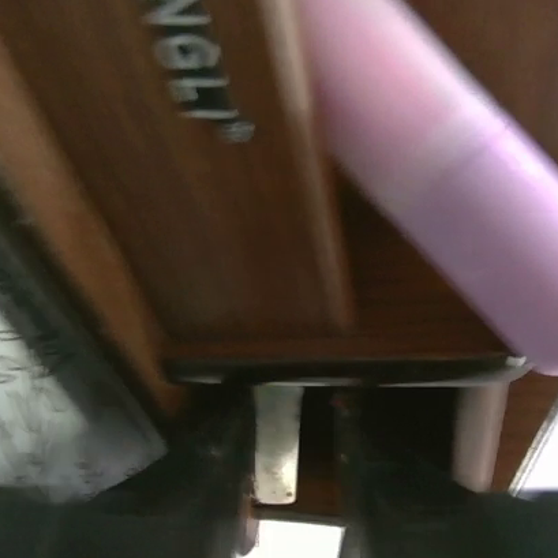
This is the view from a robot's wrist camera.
Fingertips to the fat pink marker @ (426, 143): how far? Round it. Reply in plain English.
=> 9 centimetres from the fingertips.
